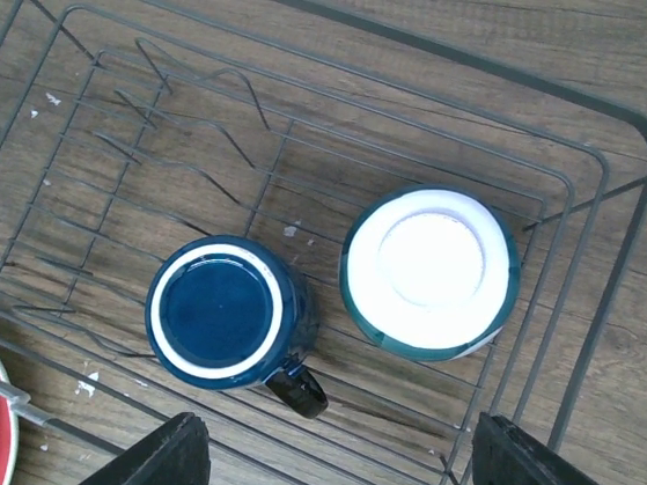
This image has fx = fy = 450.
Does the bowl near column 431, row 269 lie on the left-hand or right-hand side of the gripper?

Right

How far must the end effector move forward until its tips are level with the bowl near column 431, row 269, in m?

Approx. 0.158 meters

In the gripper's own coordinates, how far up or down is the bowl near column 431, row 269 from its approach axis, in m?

Down by 0.030 meters

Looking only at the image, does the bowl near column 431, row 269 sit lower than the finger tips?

No

